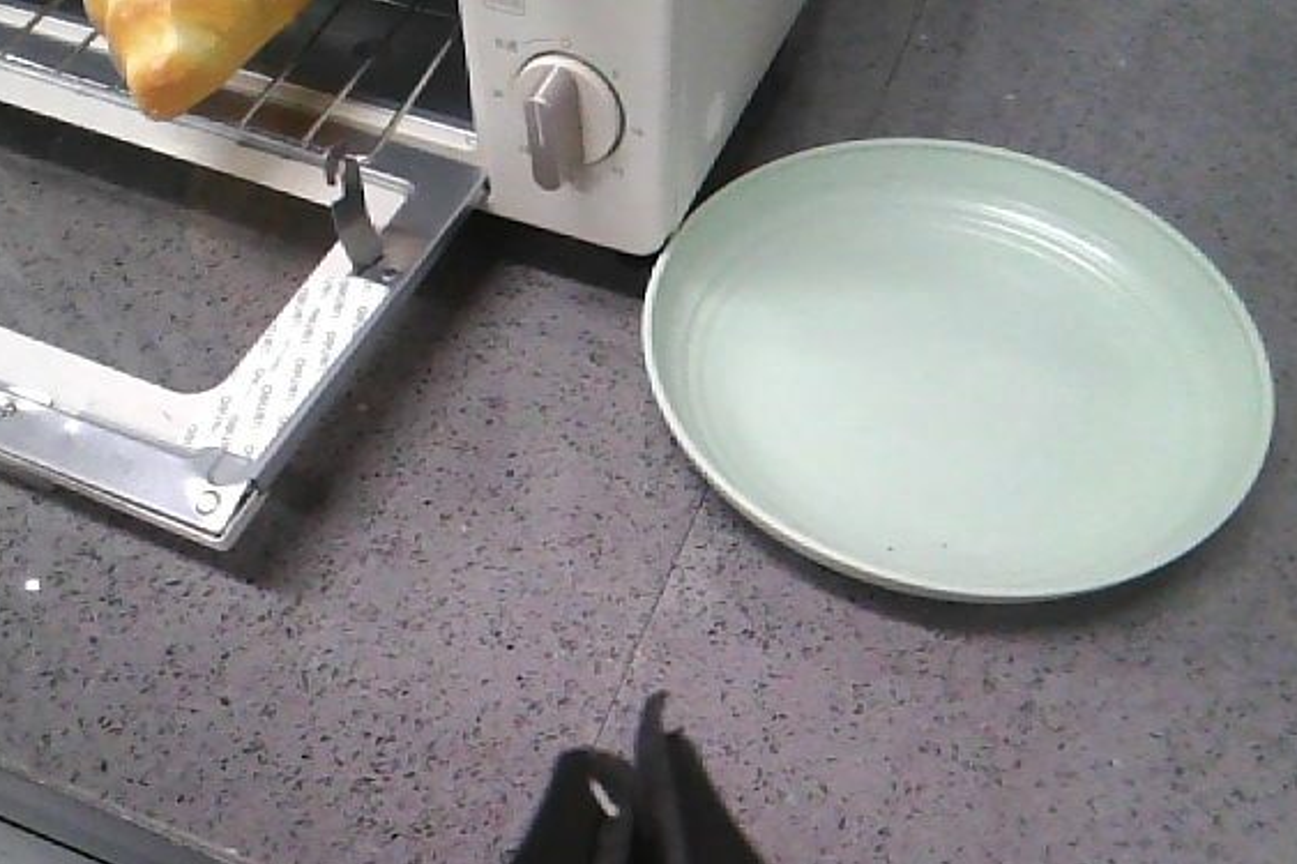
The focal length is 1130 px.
<question>check: width of the plate < 0.4m?</question>
<answer>yep</answer>
<question>I'm trying to tell which is farther from the camera, the bread or the plate.</question>
<answer>plate</answer>
